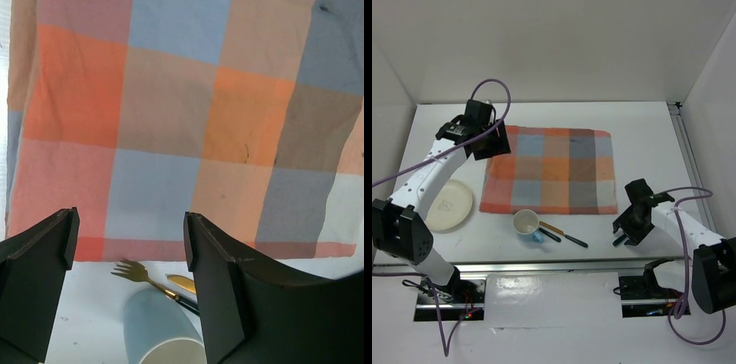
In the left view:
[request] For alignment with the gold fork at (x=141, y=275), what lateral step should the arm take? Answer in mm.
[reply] 6 millimeters to the right
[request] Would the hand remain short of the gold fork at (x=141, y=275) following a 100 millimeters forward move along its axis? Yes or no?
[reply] no
